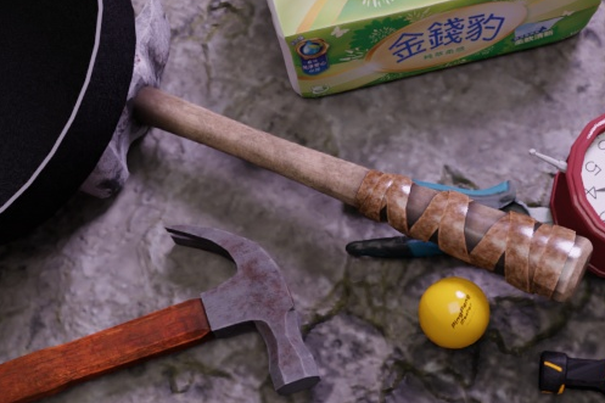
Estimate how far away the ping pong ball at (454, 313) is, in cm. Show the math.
Opposite edges: (454, 276), (454, 349)
True size ≈ 4.1 cm
Size in the image = 349 − 276 = 73 px
Focal length ≈ 1120 px
Distance = focal length × true size / size in the image = 1120 × 4.1 / 73 = 62.9 cm
